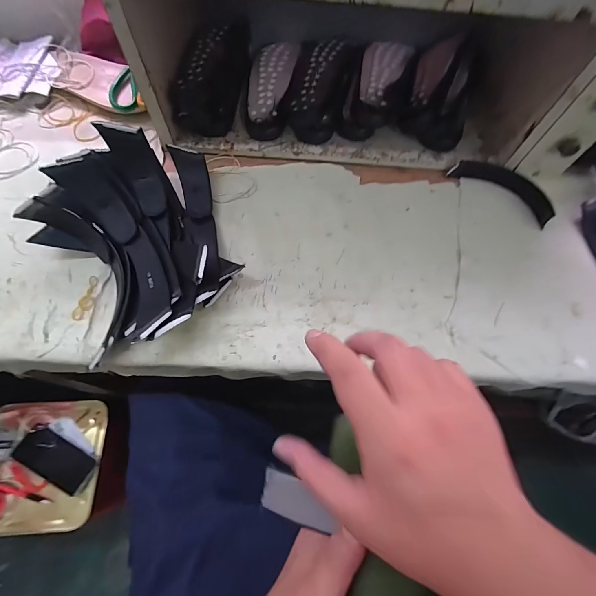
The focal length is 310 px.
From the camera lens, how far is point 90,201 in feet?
1.31

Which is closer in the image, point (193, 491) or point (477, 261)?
point (193, 491)

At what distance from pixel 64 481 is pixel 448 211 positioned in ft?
2.95

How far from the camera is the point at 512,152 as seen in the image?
51.3 cm

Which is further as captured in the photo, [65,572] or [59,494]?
[65,572]

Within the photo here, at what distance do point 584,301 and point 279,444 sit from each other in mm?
498

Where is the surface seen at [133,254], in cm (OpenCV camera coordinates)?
(-21.3, -5.7, 40.5)

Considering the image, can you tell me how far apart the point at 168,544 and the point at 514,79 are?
32.53 inches

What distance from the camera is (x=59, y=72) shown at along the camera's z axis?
0.56 metres

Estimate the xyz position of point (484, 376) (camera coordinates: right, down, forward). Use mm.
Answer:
(246, 103, 412)

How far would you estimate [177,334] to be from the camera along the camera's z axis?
40.8 cm

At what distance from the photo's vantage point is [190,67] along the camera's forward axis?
0.50m

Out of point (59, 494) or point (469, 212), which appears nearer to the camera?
point (469, 212)

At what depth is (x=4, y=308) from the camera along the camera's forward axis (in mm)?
412

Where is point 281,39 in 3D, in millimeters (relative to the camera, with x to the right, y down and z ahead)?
(-32, -507, 614)

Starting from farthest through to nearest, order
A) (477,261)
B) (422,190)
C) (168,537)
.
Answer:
(422,190) > (477,261) > (168,537)

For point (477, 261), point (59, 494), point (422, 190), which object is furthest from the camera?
point (59, 494)

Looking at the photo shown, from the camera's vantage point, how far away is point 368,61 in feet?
1.85

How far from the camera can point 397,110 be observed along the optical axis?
0.53m

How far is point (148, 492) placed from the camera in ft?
1.30

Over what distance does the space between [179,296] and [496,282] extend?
17.48 inches

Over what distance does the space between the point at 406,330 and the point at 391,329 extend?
0.02m

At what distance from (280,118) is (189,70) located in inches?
6.28
